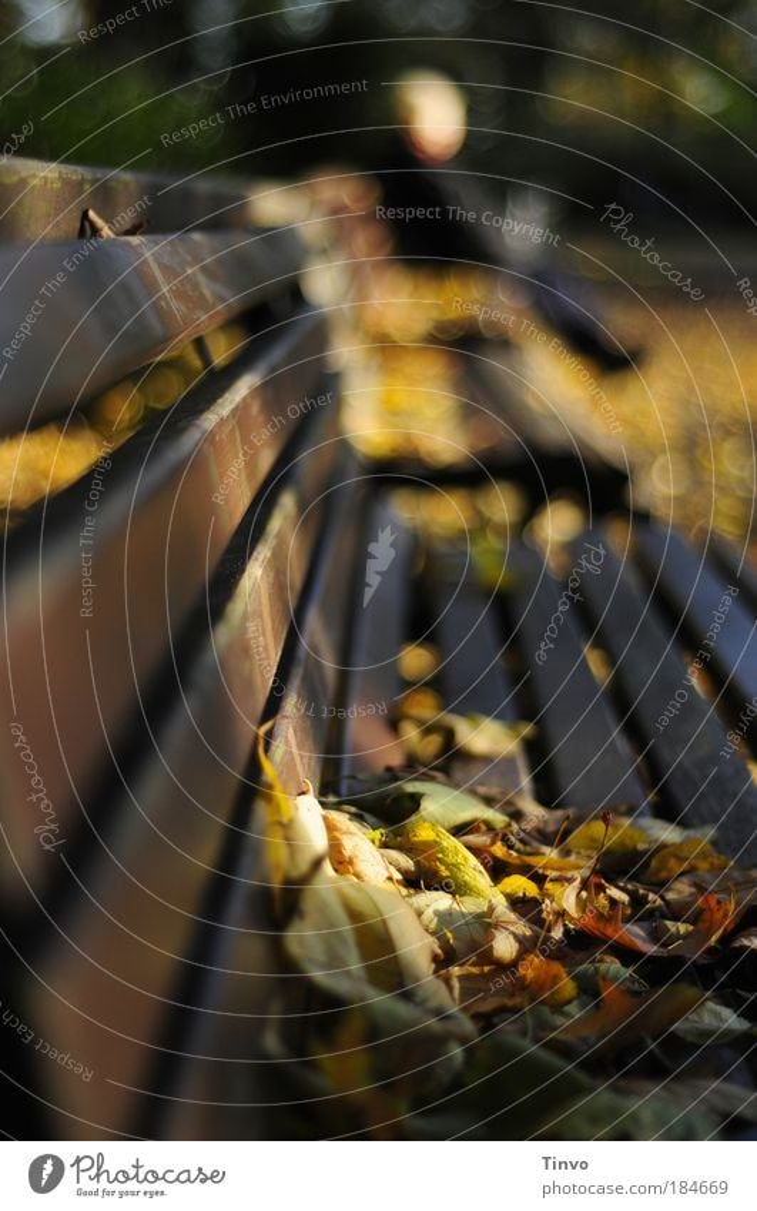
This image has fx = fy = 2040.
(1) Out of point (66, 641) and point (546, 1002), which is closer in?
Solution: point (66, 641)
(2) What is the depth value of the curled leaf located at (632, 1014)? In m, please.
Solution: 0.905 m
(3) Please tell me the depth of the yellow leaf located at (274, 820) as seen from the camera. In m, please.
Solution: 0.862 m
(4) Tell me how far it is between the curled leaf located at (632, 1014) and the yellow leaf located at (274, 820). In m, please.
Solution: 0.186 m
